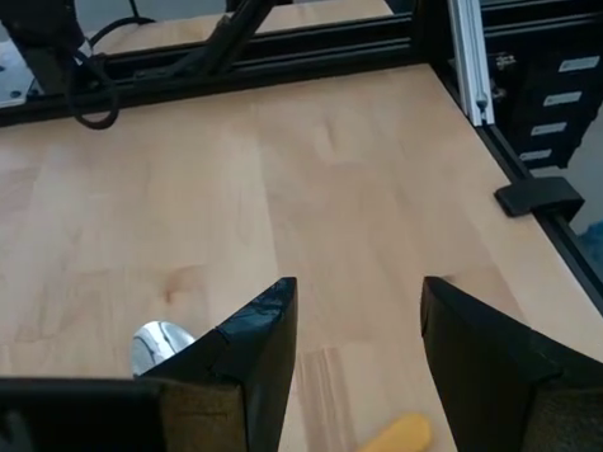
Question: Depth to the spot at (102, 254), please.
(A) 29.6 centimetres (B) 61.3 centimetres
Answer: A

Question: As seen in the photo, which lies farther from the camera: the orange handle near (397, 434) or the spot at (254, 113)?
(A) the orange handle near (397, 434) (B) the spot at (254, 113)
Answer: B

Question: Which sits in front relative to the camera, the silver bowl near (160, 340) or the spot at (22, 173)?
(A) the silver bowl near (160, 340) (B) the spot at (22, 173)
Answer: A

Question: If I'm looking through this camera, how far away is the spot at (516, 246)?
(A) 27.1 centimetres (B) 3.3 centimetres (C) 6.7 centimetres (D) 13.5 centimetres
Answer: A

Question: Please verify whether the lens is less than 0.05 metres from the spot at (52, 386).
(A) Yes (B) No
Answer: A

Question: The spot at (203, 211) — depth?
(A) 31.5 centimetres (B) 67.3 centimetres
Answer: A

